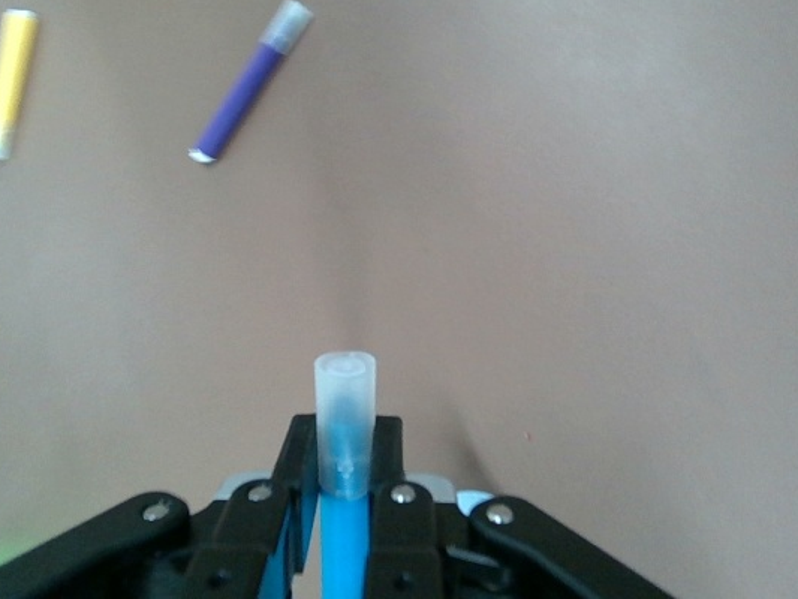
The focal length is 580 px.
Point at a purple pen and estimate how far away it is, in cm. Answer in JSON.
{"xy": [247, 90], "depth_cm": 40.7}
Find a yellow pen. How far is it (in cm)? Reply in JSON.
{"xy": [9, 83], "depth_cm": 50.1}
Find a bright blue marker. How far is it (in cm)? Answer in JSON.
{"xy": [343, 545], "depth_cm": 14.0}
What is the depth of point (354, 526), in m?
0.14
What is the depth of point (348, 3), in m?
0.39
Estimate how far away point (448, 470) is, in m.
0.35
